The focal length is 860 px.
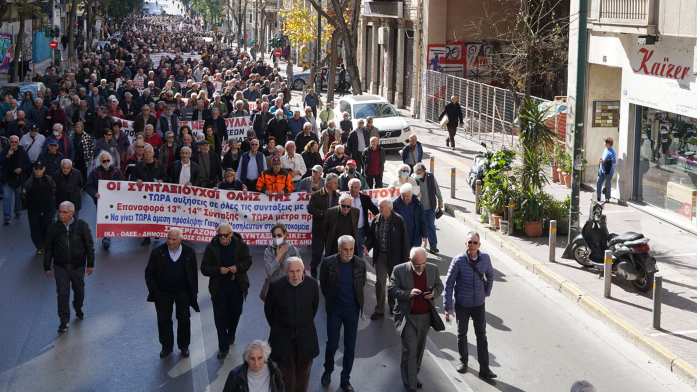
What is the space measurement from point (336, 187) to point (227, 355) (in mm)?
3615

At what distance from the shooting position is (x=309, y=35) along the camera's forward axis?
1852 inches

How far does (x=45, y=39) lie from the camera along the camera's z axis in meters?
70.8

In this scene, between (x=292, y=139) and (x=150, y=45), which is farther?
(x=150, y=45)

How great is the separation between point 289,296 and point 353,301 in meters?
0.98

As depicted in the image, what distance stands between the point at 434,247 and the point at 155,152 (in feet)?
20.1

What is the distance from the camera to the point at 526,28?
21.7 m

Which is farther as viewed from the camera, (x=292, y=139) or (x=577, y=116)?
(x=292, y=139)

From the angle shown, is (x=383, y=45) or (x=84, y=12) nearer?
(x=383, y=45)

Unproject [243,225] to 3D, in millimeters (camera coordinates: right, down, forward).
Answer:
(-1784, 508, 14656)

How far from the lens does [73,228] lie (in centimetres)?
1062

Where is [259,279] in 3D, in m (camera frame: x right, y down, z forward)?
(-1.35, 1.27, 13.08)

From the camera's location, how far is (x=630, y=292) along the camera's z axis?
1240 cm

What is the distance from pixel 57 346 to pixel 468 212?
9.99 m

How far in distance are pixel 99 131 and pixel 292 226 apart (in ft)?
23.6

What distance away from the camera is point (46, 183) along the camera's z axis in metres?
13.7

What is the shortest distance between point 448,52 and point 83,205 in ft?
66.6

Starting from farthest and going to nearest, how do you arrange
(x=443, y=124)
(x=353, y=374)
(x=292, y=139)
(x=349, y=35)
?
(x=349, y=35), (x=443, y=124), (x=292, y=139), (x=353, y=374)

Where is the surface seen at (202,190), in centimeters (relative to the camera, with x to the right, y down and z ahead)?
(-250, -9, 1475)

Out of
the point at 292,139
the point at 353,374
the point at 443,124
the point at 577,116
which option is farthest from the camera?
the point at 443,124

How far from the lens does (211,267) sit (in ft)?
31.1

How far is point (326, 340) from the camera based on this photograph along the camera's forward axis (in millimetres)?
9883

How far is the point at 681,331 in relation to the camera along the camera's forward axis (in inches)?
423
